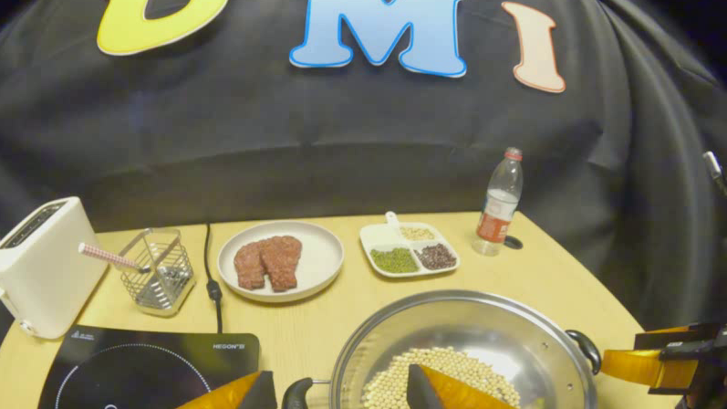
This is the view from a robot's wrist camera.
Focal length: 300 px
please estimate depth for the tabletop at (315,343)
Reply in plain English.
The photo places the tabletop at (315,343) at a depth of 33.4 cm.
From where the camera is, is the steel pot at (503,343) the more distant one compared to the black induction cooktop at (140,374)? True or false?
true
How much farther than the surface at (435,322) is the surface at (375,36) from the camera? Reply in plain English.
Measured from the camera, the surface at (375,36) sits behind the surface at (435,322) by 17.7 cm.
